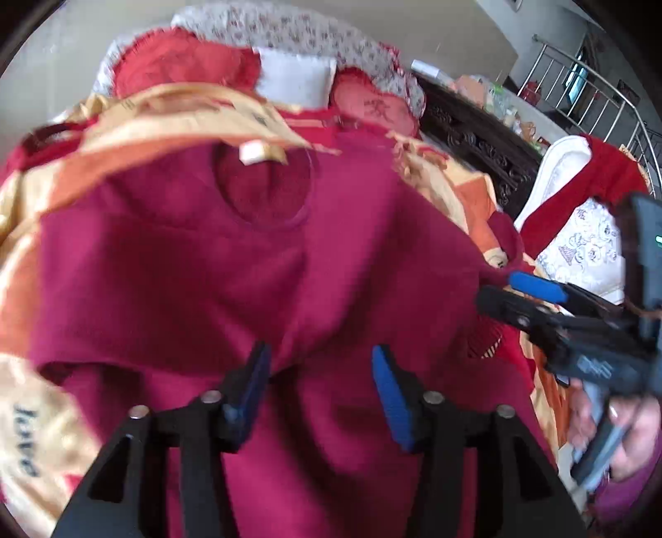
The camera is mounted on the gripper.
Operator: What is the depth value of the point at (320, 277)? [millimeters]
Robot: Somewhere near 212 mm.
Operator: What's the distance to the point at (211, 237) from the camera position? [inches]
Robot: About 7.5 in from the camera.
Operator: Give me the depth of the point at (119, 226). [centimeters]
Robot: Maybe 14.4 cm.
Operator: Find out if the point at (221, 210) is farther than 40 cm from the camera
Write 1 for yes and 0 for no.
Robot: 0
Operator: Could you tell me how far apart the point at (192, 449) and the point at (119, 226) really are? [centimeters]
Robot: It comes to 17.4 cm.
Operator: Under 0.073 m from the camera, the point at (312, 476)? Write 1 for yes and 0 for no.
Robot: 0
